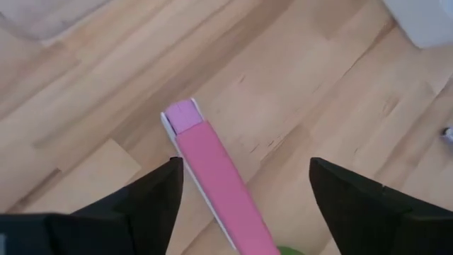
Suppose another picture is butted against this photo's left edge. Is the white bin at 423,16 nearer that shared border than the opposite edge?
Answer:
no
To blur out the part of the white bin at 423,16 for privacy, which half of the image should I blur, right or left?
Answer:
right
